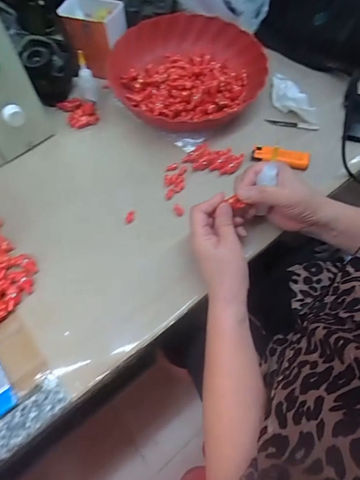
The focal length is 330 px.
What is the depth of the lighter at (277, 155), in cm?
47.9
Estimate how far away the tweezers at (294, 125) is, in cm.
52.2
